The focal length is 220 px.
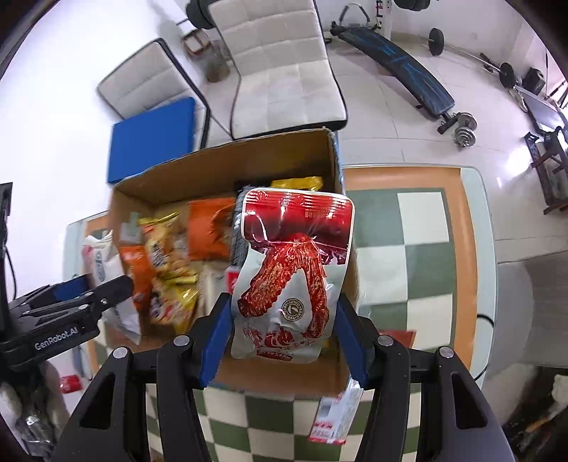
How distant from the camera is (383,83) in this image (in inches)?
42.14

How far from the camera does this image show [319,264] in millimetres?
103

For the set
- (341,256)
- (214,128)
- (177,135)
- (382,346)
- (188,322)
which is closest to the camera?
(382,346)

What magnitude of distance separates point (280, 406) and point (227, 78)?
200.5 cm

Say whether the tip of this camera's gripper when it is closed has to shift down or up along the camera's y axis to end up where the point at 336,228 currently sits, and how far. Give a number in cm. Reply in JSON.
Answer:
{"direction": "up", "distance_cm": 4.3}

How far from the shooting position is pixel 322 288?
102 millimetres

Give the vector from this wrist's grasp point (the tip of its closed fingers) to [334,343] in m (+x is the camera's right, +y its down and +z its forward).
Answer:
(0.067, 0.093, 0.122)

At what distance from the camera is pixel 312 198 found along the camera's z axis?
0.352 ft

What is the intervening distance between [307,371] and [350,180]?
25.5cm

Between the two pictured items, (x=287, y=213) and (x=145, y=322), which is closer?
(x=287, y=213)

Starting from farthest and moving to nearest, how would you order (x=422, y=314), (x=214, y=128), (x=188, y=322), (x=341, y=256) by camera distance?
(x=214, y=128) → (x=188, y=322) → (x=422, y=314) → (x=341, y=256)

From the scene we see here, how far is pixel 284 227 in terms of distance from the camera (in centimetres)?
10.6

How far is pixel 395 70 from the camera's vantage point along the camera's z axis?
883 millimetres

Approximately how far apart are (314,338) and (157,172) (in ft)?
0.89

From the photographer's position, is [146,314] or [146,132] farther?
[146,132]

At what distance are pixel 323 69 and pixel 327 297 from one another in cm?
95.9

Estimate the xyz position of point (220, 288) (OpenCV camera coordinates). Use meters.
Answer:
(-0.077, 0.058, 0.267)

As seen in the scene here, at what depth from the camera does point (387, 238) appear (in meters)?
0.27

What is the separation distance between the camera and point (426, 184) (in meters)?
0.26

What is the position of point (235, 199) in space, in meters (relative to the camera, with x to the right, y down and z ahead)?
(-0.061, -0.057, 0.285)

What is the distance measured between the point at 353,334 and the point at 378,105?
4.696 ft

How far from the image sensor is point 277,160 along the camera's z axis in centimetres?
24.4

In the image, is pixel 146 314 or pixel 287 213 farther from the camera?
pixel 146 314

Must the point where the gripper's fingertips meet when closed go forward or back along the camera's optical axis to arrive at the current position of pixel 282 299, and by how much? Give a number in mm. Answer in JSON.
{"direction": "back", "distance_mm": 27}

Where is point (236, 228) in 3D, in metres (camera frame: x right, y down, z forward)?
(-0.056, -0.017, 0.274)

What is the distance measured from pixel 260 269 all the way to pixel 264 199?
36 mm

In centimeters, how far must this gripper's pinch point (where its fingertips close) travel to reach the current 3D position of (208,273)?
16.4
